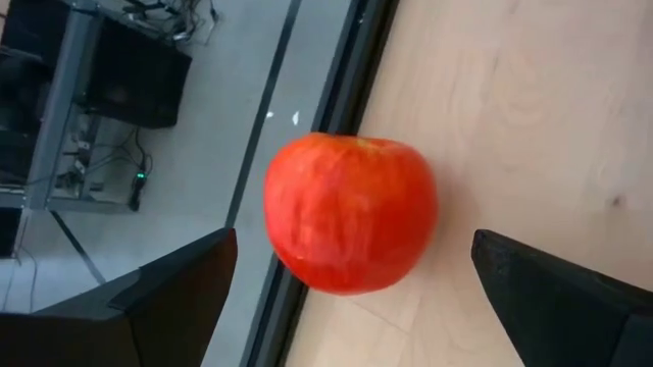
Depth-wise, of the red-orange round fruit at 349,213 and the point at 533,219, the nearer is the red-orange round fruit at 349,213.
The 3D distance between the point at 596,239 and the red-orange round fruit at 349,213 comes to 9.5 cm.
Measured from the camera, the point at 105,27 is 154.8 cm away.
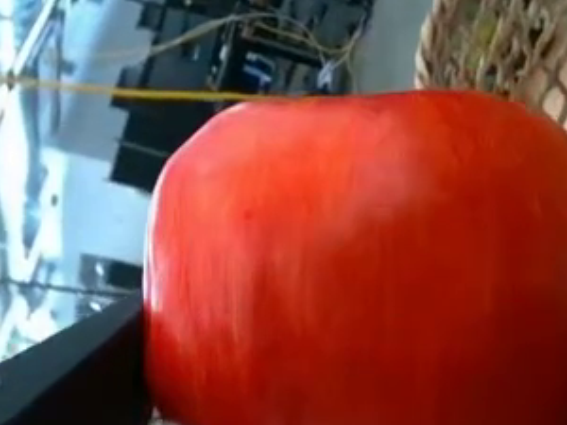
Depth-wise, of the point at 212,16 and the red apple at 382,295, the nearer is the red apple at 382,295.
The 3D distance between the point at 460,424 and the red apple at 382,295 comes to 1.8 cm.
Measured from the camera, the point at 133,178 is 508.1 cm away.
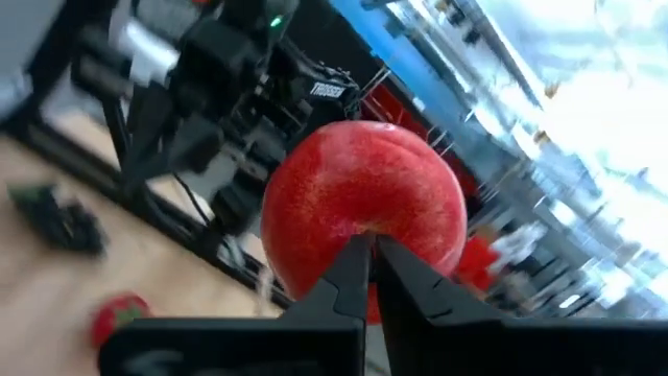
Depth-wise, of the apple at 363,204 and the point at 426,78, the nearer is the apple at 363,204.
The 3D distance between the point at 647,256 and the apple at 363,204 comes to 544.8 cm.
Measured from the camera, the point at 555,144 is 418.7 cm away.
